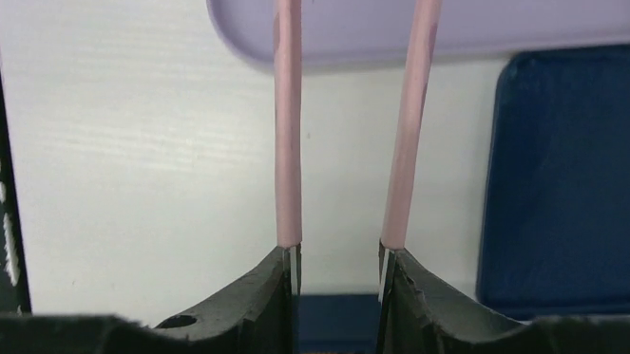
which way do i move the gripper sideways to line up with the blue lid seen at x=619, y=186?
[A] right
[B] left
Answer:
A
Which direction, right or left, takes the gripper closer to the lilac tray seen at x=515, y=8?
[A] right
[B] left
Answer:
A
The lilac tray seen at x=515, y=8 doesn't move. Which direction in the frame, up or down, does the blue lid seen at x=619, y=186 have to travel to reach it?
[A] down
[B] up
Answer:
B
